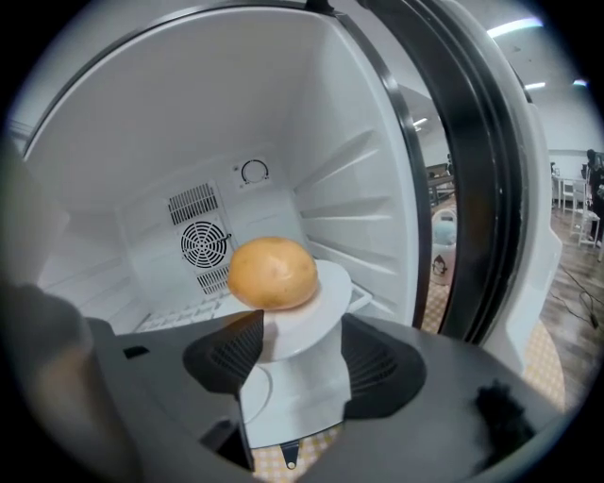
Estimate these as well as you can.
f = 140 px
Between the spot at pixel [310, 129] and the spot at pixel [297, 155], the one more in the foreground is the spot at pixel [310, 129].
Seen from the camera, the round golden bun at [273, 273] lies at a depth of 5 in.
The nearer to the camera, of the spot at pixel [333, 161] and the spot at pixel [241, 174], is the spot at pixel [333, 161].
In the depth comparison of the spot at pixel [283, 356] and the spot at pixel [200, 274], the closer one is the spot at pixel [283, 356].
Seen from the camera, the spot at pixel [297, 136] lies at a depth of 6 in.
